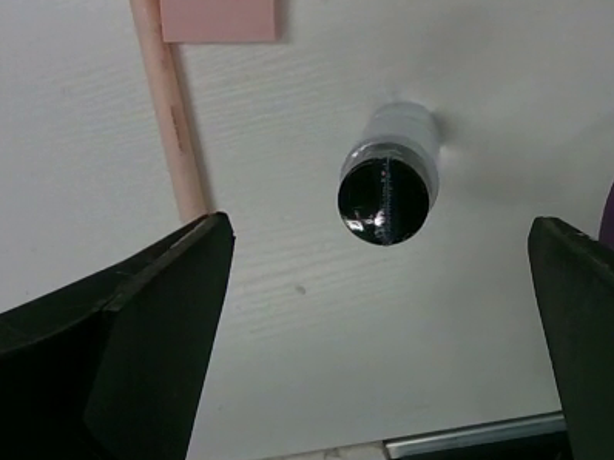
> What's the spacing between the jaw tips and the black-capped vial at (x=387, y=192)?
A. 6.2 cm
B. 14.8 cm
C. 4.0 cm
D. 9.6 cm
C. 4.0 cm
